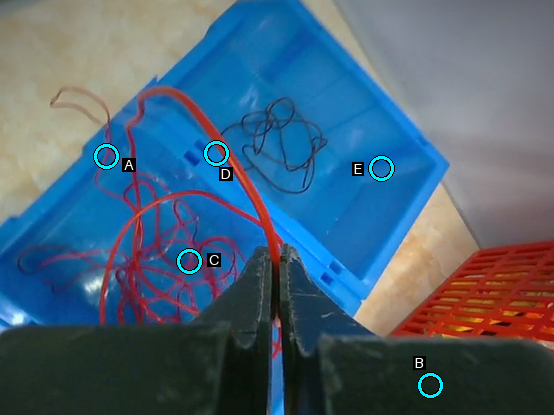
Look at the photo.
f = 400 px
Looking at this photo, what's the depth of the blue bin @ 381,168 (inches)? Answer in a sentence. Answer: Relative to the camera, the blue bin @ 381,168 sits at a depth of 16.2 inches.
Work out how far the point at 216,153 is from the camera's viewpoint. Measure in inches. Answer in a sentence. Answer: The camera is separated from the point at 216,153 by 11.0 inches.
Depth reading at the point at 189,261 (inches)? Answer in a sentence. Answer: The distance between the lens and the point at 189,261 is 14.7 inches.
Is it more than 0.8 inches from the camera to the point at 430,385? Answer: Yes
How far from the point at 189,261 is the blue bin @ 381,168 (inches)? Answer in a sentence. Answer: The distance separating the blue bin @ 381,168 and the point at 189,261 is roughly 8.4 inches.
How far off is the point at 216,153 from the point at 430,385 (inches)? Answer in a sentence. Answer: The 3D distance between the point at 430,385 and the point at 216,153 comes to 10.2 inches.
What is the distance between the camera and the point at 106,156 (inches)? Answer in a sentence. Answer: Relative to the camera, the point at 106,156 sits at a depth of 12.3 inches.
